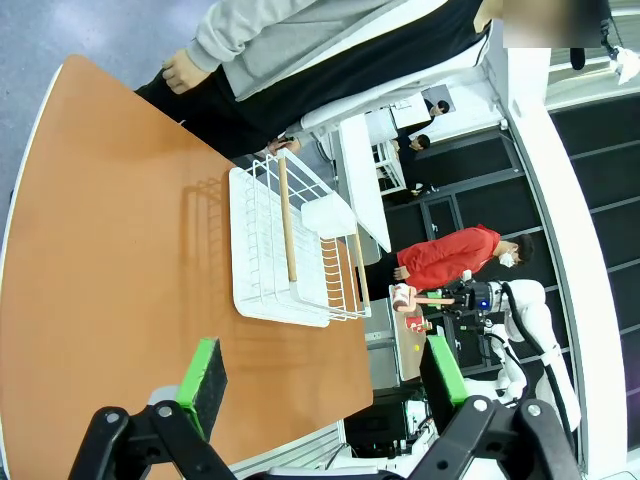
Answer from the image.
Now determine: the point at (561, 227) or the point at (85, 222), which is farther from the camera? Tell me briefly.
Looks like the point at (561, 227).
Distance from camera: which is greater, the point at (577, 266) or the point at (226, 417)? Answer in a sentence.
My answer is the point at (577, 266).
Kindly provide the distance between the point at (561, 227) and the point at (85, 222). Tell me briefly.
Around 130.4 inches.
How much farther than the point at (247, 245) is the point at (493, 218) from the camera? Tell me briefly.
Looks like 92.1 inches.
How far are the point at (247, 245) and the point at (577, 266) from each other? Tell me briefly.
Roughly 118.0 inches.
